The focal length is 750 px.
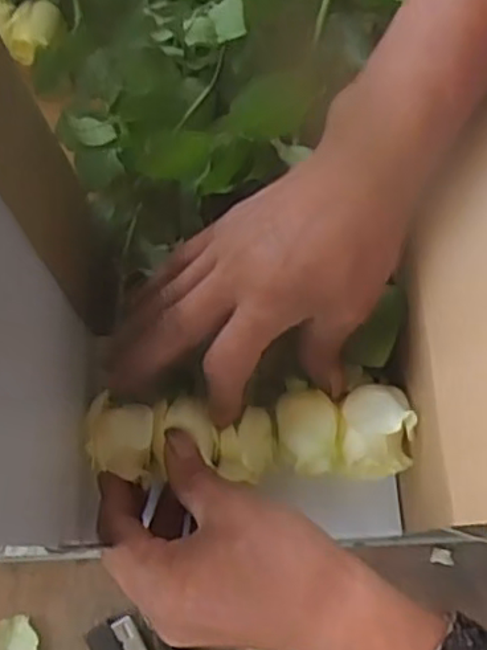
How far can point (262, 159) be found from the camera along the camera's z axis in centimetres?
44.2

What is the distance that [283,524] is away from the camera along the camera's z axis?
329mm

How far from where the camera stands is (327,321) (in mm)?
373

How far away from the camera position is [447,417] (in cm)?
34.7

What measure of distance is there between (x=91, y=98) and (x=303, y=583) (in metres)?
0.34

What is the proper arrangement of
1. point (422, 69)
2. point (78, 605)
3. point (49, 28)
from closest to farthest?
point (422, 69) → point (78, 605) → point (49, 28)

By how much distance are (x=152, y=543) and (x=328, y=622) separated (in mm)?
85

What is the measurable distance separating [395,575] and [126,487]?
0.730 feet

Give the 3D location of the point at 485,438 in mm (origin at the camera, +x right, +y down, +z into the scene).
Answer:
(106, 50, 335)

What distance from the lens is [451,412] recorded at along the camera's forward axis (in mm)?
346

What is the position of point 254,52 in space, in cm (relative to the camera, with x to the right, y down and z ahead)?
(0.6, -16.3, 45.2)

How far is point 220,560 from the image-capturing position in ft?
1.05

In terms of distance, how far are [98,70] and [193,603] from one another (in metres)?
0.34

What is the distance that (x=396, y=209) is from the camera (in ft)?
1.18

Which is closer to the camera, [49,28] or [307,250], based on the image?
[307,250]

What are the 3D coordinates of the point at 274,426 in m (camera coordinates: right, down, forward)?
(0.017, 0.055, 0.403)

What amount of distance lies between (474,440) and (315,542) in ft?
0.28

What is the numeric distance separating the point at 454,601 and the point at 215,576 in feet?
0.81

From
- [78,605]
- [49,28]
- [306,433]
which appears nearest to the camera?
[306,433]

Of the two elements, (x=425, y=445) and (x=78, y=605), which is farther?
(x=78, y=605)

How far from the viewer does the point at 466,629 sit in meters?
0.30

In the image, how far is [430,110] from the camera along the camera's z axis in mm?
350

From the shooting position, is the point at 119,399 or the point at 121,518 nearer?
the point at 121,518
